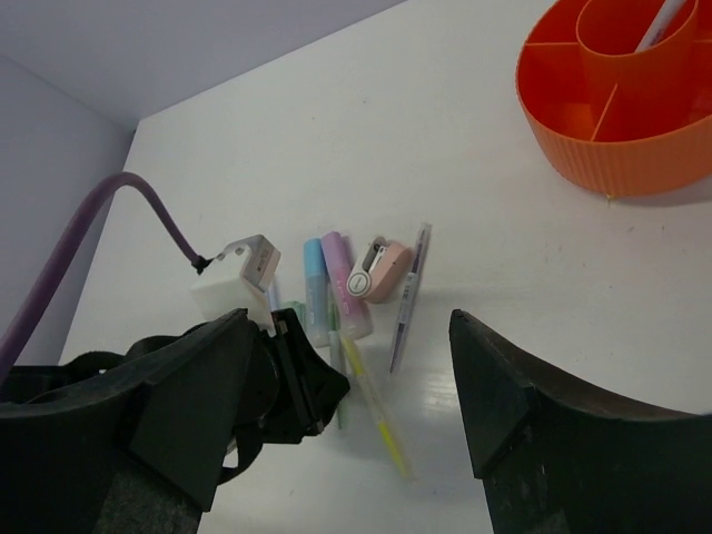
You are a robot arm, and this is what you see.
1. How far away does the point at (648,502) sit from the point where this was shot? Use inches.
1.9 inches
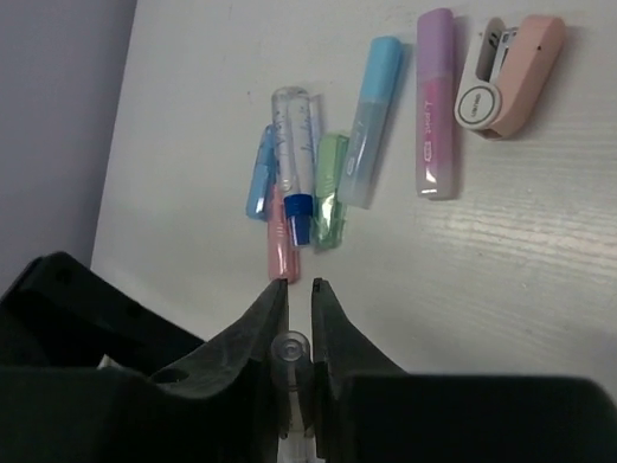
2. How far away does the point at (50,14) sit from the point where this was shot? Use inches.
27.5 inches
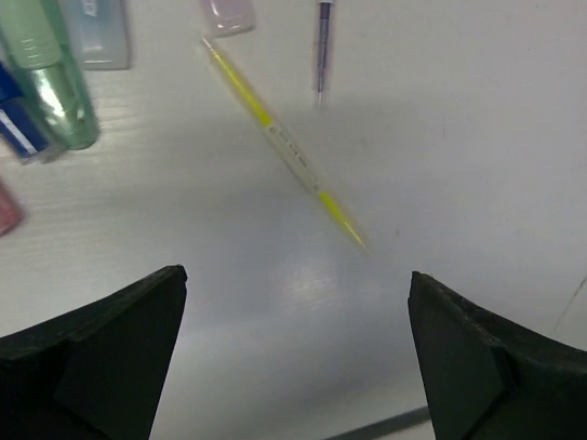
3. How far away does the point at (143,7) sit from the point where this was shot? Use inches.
8.2 inches
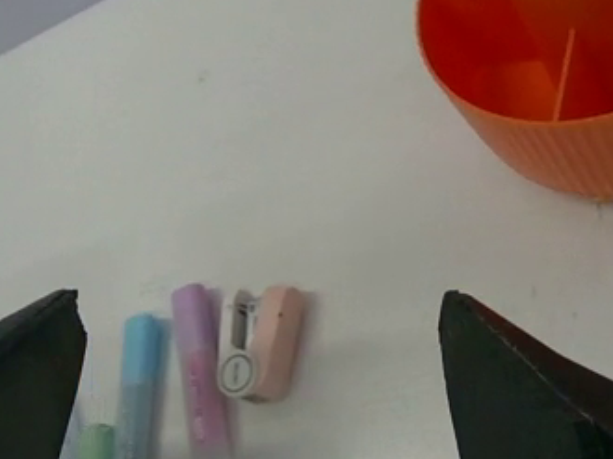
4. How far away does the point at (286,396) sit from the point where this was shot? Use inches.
15.9 inches
